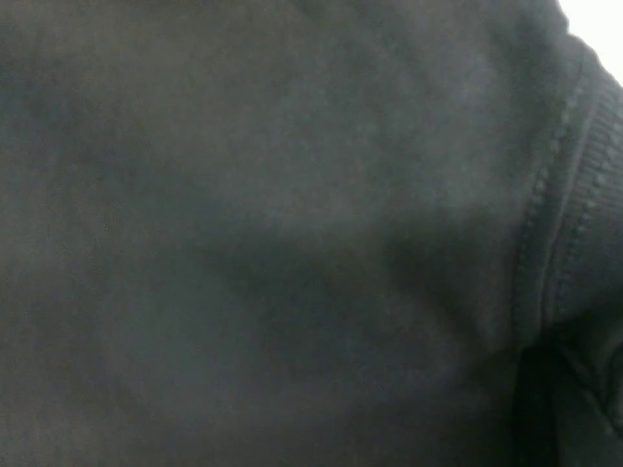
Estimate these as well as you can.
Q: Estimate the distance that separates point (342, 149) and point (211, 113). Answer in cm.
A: The segment joining point (342, 149) and point (211, 113) has a length of 2.8 cm.
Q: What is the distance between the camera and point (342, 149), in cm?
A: Point (342, 149) lies at roughly 11.2 cm from the camera.
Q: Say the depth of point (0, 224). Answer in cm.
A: Point (0, 224) is at a depth of 13.4 cm.
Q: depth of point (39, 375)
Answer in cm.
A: In camera coordinates, point (39, 375) has a depth of 13.6 cm.
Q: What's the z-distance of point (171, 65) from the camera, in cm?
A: The estimated depth of point (171, 65) from the camera is 12.2 cm.
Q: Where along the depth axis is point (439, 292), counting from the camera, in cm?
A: The range from the camera to point (439, 292) is 10.5 cm.
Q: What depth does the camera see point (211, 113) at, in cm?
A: The camera's distance to point (211, 113) comes out to 12.0 cm.
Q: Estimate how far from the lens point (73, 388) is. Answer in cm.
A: The distance from the camera to point (73, 388) is 13.5 cm.
